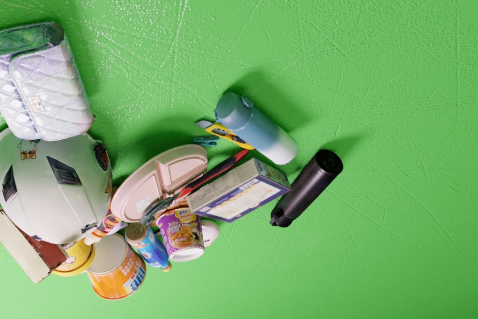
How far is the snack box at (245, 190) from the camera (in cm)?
117.4
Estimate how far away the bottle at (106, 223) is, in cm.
113.8
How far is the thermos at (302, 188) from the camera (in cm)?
122.8
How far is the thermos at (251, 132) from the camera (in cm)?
99.6
